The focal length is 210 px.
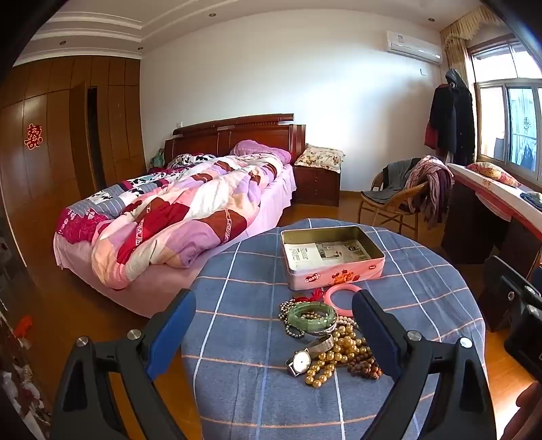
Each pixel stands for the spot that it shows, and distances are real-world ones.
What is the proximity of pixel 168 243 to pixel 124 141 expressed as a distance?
3126mm

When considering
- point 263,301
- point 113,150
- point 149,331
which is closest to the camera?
point 149,331

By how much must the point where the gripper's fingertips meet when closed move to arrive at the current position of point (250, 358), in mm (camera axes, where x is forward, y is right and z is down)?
(114, -30, 135)

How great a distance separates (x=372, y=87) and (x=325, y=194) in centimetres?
156.2

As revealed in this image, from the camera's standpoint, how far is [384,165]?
231.3cm

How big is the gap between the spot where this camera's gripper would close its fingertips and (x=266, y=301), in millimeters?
236

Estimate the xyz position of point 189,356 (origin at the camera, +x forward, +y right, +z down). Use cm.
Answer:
(23.6, -11.7, 17.2)

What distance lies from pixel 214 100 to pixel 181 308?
10.109ft

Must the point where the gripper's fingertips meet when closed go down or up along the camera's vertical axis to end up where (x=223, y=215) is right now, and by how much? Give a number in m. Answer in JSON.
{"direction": "up", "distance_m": 0.106}

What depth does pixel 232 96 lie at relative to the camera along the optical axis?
232.7cm

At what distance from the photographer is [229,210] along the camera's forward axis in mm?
871

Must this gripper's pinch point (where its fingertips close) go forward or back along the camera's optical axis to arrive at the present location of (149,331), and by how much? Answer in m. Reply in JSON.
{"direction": "back", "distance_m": 0.059}

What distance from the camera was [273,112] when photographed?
2.332 m

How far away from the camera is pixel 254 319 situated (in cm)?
31.3

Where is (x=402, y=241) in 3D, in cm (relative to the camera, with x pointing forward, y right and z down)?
(47.9, 34.3, 2.1)

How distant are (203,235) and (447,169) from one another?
144.5cm

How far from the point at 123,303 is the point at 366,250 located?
3.736 ft

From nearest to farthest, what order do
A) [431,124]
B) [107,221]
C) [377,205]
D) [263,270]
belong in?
1. [263,270]
2. [107,221]
3. [377,205]
4. [431,124]

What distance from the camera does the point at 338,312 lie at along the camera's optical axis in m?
0.310

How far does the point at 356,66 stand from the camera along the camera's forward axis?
1.806m

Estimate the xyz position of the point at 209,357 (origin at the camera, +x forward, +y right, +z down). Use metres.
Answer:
(0.240, -0.087, 0.170)

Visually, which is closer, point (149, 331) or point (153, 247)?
point (149, 331)

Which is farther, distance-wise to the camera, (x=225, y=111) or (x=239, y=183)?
(x=225, y=111)

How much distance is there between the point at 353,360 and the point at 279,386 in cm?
10.4

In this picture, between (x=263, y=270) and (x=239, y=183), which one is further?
(x=239, y=183)

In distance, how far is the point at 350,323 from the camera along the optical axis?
28.5 centimetres

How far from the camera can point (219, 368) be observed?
0.740 ft
